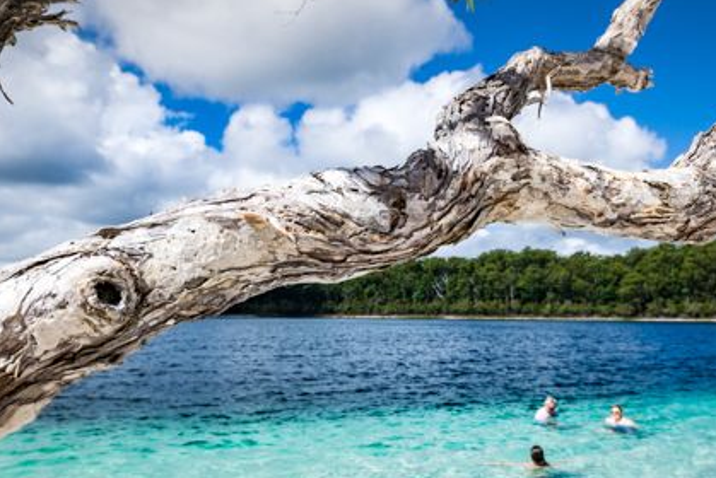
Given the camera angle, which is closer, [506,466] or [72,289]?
[72,289]

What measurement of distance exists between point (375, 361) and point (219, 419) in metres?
22.7

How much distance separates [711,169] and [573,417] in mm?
21587

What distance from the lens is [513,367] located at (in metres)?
40.5

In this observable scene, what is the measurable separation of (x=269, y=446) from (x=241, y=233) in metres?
17.7

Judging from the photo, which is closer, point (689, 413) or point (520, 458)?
point (520, 458)

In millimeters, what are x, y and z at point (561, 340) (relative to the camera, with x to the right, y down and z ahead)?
(21447, 10783, 68362)

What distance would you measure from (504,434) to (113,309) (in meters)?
18.7

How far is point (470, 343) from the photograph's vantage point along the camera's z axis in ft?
208

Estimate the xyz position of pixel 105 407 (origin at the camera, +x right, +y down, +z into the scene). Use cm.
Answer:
(-944, 650, 2645)

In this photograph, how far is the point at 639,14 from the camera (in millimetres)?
2841

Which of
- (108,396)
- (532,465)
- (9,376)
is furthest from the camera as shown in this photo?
(108,396)

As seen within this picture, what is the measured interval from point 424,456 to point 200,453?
5840 mm

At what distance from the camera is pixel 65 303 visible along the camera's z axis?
1481 millimetres

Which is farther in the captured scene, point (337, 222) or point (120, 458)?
point (120, 458)

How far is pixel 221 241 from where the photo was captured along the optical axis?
1.60 meters

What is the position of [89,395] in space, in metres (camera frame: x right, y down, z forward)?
(-11.37, 6.87, 30.13)

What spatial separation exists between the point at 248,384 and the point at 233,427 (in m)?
11.6

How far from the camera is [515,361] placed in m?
45.2

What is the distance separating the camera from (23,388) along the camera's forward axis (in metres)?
1.51

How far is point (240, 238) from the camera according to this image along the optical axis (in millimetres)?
1606

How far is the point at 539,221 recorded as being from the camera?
2128 mm

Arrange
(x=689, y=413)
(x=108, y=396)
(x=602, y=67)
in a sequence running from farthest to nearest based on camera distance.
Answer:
(x=108, y=396) > (x=689, y=413) > (x=602, y=67)
